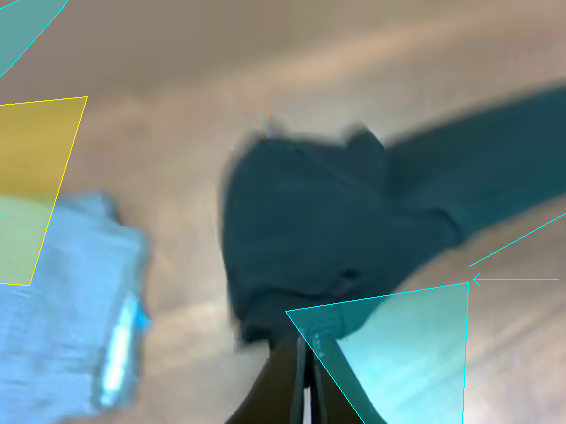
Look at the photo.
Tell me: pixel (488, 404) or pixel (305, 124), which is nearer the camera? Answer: pixel (488, 404)
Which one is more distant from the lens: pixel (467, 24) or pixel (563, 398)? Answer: pixel (467, 24)
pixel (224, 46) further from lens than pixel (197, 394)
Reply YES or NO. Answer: YES
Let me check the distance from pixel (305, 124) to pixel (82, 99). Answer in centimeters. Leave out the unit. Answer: 36.5
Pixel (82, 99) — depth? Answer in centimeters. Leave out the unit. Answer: 64.4
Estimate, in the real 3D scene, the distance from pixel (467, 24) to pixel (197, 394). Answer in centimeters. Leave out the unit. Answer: 76.1
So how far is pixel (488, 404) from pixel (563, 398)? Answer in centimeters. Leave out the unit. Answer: 9.8
